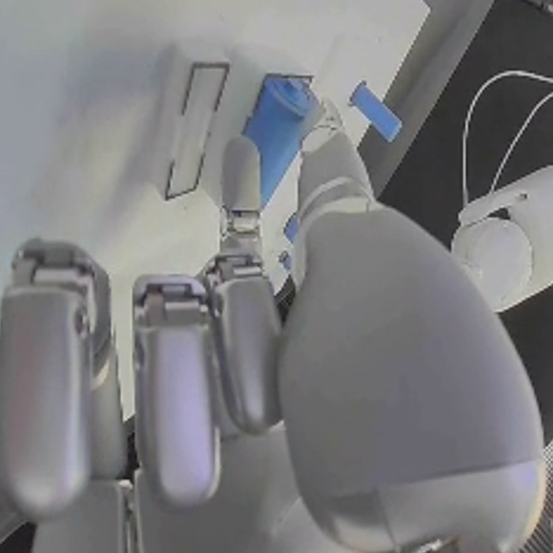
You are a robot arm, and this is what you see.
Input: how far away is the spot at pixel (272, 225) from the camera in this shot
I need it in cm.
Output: Relative to the camera, the spot at pixel (272, 225) sits at a depth of 29 centimetres.
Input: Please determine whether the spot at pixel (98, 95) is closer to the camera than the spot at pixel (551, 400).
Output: yes
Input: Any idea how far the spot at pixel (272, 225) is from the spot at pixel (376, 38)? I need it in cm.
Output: From the spot at pixel (272, 225) to the spot at pixel (376, 38) it is 16 centimetres.
